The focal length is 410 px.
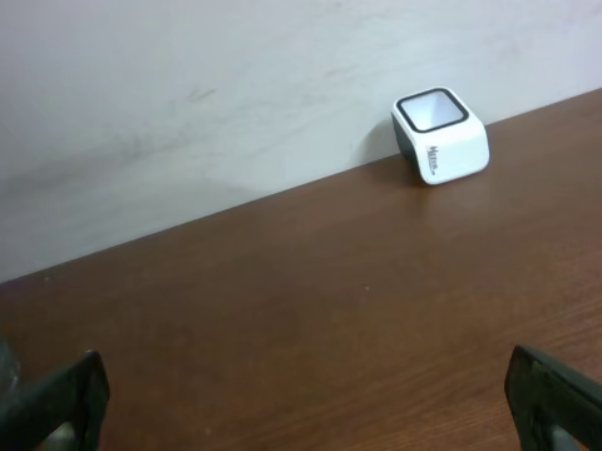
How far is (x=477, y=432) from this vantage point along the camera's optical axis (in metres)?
0.245

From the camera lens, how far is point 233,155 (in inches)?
24.27

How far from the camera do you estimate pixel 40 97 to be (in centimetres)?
55.1

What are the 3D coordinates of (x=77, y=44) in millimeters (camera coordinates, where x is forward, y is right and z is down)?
(526, -287, -233)

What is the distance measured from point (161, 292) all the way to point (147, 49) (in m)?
0.317

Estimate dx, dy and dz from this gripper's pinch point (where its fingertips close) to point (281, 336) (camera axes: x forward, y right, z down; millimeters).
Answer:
(270, -19, 65)

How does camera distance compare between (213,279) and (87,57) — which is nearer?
(213,279)

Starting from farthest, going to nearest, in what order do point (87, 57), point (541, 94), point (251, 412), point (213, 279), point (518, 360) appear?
1. point (541, 94)
2. point (87, 57)
3. point (213, 279)
4. point (251, 412)
5. point (518, 360)

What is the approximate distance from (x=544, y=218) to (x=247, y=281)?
318 millimetres

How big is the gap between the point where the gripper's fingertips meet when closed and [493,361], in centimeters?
24.0

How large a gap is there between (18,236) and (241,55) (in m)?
0.445

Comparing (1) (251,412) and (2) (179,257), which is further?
(2) (179,257)

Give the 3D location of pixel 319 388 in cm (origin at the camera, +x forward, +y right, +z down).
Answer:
(30.6, 1.4, 12.3)

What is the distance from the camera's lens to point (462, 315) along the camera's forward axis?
0.328 m

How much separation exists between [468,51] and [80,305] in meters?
0.625

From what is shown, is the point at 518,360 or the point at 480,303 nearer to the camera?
the point at 518,360

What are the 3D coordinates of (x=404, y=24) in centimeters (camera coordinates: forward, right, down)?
(55.1, 14.1, -27.5)

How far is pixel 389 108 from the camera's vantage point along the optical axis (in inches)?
23.85

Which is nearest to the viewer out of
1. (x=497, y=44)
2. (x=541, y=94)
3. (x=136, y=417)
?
(x=136, y=417)

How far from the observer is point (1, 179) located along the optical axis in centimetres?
59.5

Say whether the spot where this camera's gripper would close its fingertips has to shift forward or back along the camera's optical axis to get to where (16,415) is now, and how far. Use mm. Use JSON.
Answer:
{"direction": "back", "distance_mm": 24}

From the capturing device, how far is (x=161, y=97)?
0.567 metres

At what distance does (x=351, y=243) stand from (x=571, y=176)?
26.5 centimetres

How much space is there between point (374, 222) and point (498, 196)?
14.5 cm

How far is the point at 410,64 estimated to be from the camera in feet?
1.894

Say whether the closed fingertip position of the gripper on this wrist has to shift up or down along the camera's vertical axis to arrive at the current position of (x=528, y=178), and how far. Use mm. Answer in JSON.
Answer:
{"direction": "up", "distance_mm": 90}

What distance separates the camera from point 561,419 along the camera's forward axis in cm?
7.0
